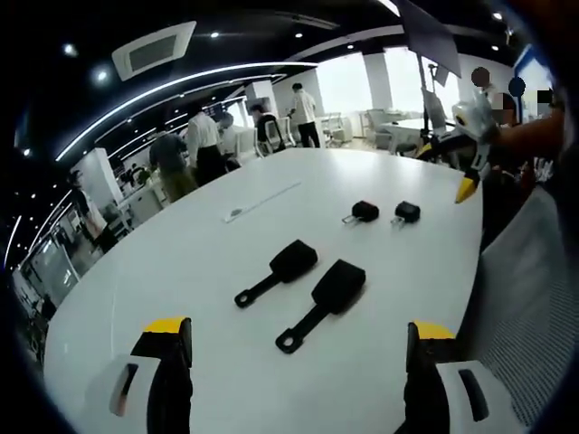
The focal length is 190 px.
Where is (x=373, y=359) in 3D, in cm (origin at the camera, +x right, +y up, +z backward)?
(9.1, -15.8, -18.2)

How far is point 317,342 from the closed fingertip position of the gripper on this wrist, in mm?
138

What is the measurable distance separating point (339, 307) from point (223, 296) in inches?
8.06

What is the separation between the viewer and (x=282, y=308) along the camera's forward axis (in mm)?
274

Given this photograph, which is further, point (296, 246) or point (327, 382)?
point (296, 246)

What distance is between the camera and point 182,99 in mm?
3702

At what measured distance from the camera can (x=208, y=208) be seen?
65.9cm

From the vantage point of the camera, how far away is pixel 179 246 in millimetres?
486

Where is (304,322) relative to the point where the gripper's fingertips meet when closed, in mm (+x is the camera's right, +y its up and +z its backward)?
(5, -68, -125)

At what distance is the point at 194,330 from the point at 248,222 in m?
0.312

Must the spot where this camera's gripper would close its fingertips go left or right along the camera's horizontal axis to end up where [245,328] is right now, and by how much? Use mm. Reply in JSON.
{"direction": "left", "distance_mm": 83}

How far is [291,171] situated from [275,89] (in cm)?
628.7

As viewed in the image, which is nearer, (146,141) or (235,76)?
(146,141)

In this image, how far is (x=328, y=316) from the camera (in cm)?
24.9

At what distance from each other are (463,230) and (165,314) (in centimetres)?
65.3

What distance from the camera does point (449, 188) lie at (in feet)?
1.486

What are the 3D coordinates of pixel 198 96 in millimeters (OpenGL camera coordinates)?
(-2961, 3973, -4096)

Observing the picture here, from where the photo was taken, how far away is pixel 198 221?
1.948 ft

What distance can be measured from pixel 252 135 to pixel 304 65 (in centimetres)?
382.9

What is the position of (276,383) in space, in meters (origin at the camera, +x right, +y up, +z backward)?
(-0.027, -0.189, -0.179)

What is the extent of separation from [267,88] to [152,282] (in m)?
6.342

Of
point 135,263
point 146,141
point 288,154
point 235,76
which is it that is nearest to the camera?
point 135,263

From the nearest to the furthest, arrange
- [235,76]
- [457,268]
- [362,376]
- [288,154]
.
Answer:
1. [362,376]
2. [457,268]
3. [288,154]
4. [235,76]

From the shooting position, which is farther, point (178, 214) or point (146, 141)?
point (146, 141)

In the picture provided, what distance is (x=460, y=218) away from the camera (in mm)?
338

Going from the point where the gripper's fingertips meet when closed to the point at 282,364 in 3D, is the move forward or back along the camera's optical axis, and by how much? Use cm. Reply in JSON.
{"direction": "forward", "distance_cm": 8.5}

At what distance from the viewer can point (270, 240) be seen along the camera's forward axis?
1.379 ft
